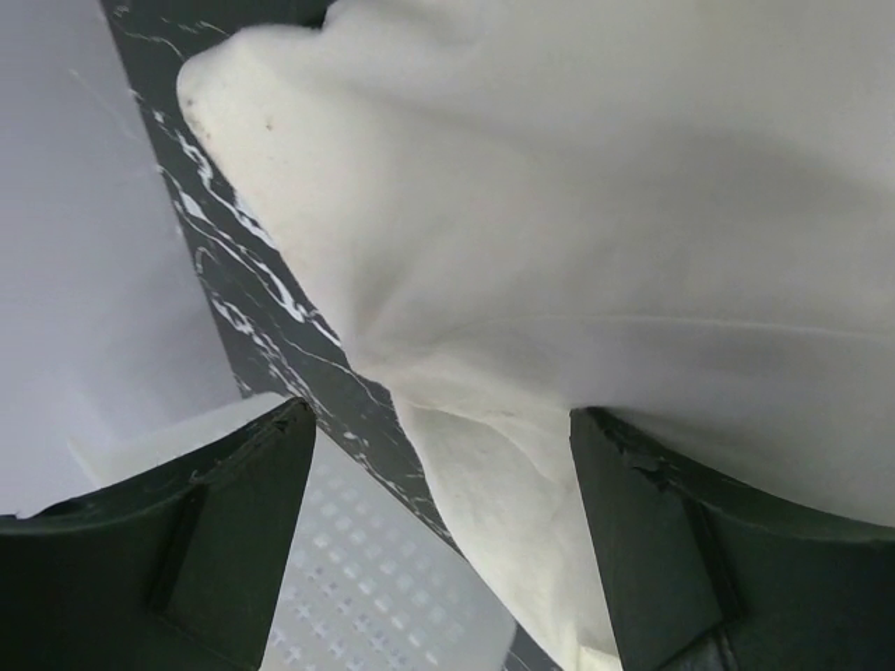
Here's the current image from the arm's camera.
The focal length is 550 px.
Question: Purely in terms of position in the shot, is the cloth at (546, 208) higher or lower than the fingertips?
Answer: Higher.

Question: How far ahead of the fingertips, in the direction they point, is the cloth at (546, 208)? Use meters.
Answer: 0.012m.

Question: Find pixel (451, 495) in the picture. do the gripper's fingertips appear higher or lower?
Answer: Higher.

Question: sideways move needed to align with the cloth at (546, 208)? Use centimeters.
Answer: 2.2cm right.

